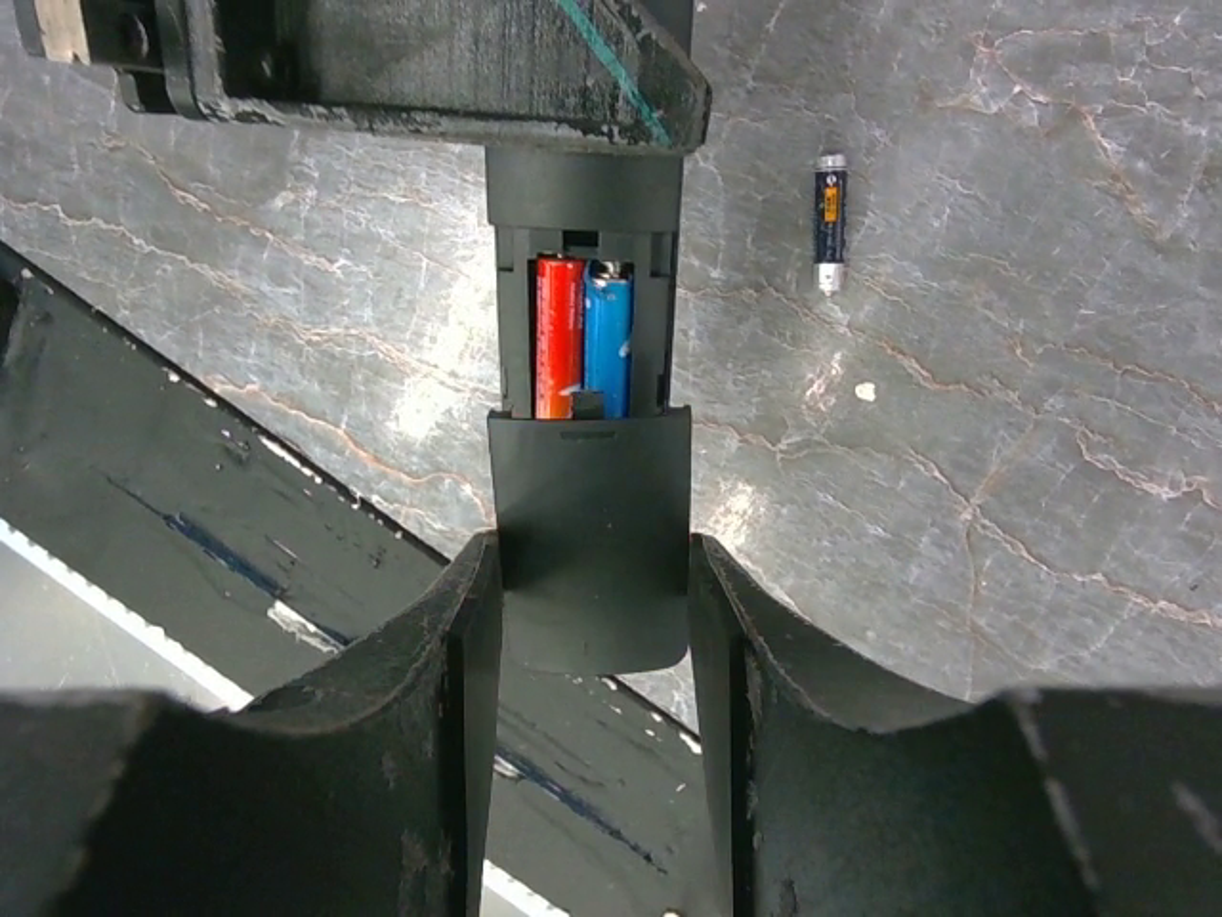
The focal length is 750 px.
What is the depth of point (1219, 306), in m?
0.231
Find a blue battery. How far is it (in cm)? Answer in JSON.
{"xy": [608, 285], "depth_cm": 14.7}
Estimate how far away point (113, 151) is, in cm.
28.8
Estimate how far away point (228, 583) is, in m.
0.328
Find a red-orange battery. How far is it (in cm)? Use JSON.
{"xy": [558, 276], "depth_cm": 14.6}
